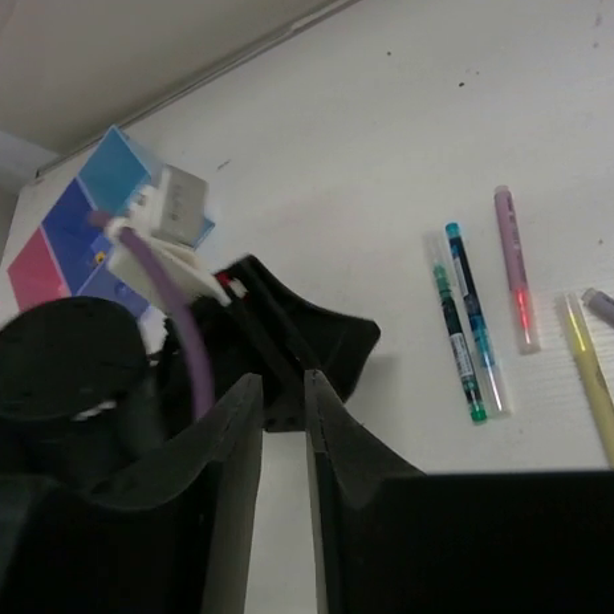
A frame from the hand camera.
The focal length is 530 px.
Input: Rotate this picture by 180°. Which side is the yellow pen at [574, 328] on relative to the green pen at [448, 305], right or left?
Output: left
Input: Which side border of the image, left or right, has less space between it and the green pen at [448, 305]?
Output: right
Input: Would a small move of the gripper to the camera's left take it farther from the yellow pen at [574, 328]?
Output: yes
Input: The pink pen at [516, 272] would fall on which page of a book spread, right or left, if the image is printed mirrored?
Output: left
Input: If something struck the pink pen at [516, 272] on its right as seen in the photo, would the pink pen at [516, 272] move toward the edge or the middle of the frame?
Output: the middle
